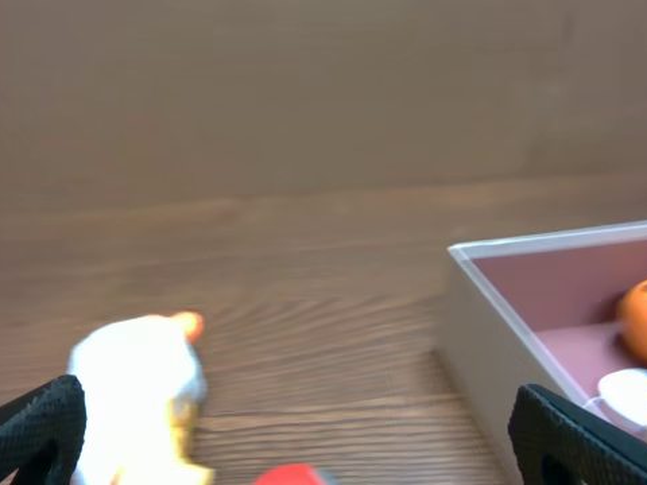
From the viewpoint of this shot, is pixel [19, 23] under 21cm away? (Y/N)

N

Quick one: how much further out is pixel [235, 212] than pixel [565, 402]?

Roughly 49.0cm farther from the camera.

Is it pixel [534, 55] or pixel [464, 461] that's farther from the camera?

The farther one is pixel [534, 55].

What distance is pixel [143, 117] from the camera at?

I'd estimate 54.0cm.

how far pixel [143, 117] from pixel [19, 23]

About 16.1cm apart.

Can you tell how far pixel [339, 147] is from the camera?

It's about 59.3cm away.

how far apart pixel [565, 402] and pixel [534, 55]

Roughly 59.2cm.

